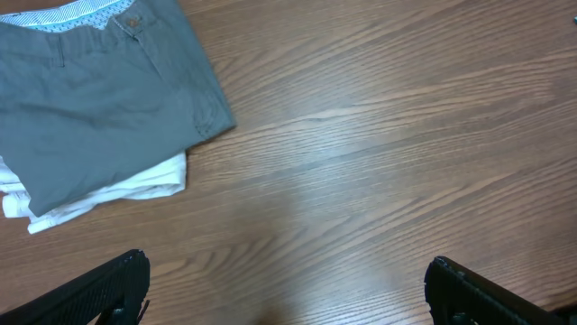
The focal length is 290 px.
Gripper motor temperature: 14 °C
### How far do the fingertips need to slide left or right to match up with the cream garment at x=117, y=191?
left by 238 mm

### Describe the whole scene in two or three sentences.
A folded dark grey garment, which looks like trousers or shorts, lies over a folded white cloth at the upper left of a brown wood-grain surface. Most of the surface is bare. Two black gripper fingers reach in from the bottom corners.

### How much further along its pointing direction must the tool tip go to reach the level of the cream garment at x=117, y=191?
approximately 273 mm

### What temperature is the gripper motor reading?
The gripper motor reads 14 °C.

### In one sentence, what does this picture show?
It shows folded dark grey and white fabric items on a brown wood-grain surface, with black gripper fingers at the lower edges.

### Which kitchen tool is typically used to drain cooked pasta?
A colander

